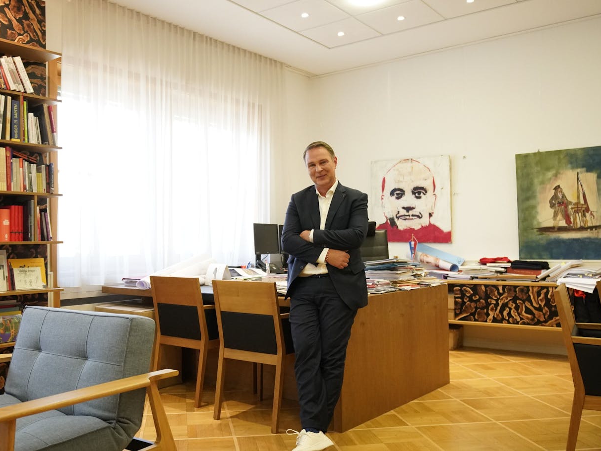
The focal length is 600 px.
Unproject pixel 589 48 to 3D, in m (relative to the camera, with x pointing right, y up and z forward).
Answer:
(2.69, 1.65, 5.73)

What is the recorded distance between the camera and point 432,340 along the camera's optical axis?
4.24 metres

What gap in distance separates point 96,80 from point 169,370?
3.36m

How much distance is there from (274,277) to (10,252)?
186cm

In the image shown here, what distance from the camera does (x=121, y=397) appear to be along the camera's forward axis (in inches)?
85.7

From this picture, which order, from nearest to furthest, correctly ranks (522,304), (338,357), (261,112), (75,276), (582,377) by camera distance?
(582,377) → (338,357) → (75,276) → (522,304) → (261,112)

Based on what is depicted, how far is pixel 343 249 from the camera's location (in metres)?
3.19

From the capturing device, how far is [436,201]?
6.53 metres

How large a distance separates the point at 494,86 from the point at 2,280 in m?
4.95

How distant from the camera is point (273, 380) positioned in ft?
13.6

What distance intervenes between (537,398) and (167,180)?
11.5 feet

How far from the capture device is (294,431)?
3368mm

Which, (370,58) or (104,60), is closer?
(104,60)

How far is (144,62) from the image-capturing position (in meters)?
5.31

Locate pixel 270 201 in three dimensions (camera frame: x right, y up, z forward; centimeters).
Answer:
(-34, 27, 673)

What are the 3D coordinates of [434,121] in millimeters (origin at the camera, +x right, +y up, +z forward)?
(1450, 1129, 6592)

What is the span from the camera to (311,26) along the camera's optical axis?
572 centimetres

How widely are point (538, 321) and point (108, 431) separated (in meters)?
4.36

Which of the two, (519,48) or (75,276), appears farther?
(519,48)

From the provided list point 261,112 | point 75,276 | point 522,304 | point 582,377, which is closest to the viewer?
point 582,377

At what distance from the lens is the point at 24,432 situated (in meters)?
2.00

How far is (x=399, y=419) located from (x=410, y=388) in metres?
0.41

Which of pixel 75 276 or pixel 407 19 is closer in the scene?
pixel 75 276
